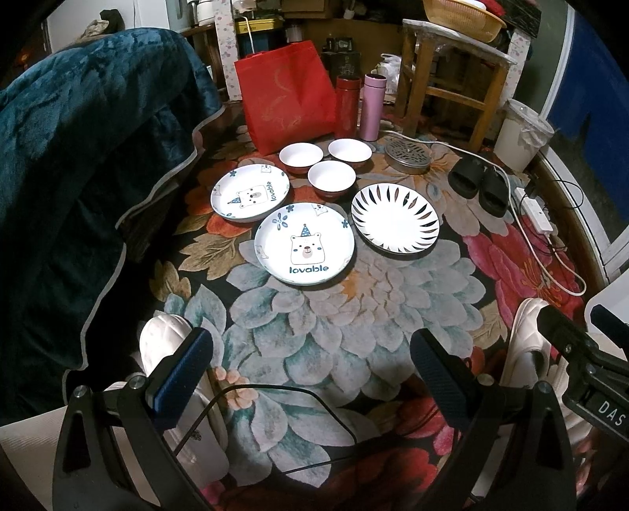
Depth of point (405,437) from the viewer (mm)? Around 293 millimetres.
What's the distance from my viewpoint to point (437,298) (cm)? Around 41.7 centimetres.
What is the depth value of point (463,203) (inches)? Around 21.7 inches.
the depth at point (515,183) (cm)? Around 61.9 centimetres.
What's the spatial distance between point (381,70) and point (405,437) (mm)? Around 1211 millimetres.
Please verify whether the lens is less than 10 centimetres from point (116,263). No.
